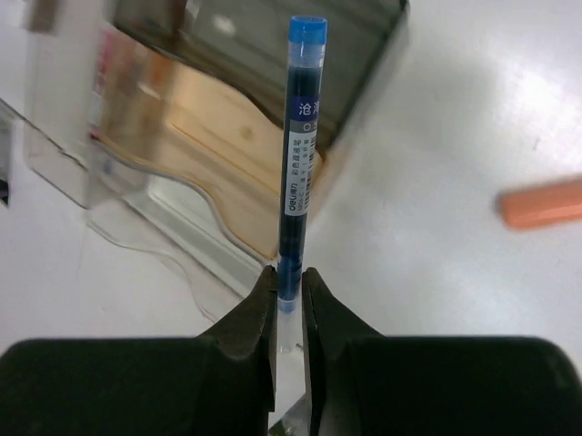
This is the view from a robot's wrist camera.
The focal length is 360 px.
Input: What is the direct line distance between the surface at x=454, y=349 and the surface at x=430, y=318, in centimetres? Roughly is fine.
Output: Around 25 centimetres.
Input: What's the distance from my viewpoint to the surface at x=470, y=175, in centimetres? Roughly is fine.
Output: Around 22 centimetres.
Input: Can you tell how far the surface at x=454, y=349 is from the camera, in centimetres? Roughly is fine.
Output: Around 3 centimetres.
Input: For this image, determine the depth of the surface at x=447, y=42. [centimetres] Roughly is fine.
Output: Around 21 centimetres.
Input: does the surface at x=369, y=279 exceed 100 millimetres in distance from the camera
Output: Yes.
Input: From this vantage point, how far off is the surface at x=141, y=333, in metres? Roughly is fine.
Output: Around 0.41 metres.
